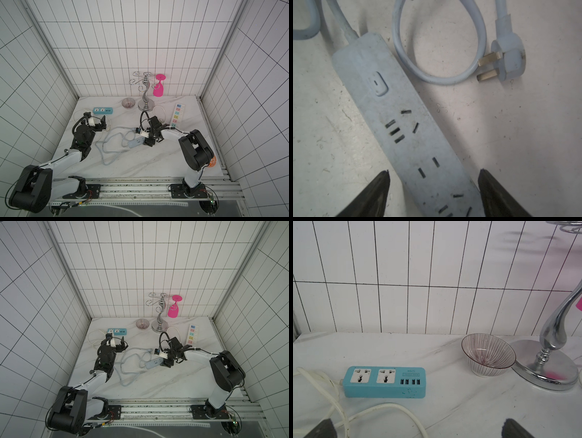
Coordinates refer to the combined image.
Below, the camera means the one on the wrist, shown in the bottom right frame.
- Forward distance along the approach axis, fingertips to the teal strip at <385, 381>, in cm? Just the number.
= 18.8
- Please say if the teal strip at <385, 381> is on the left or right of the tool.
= left
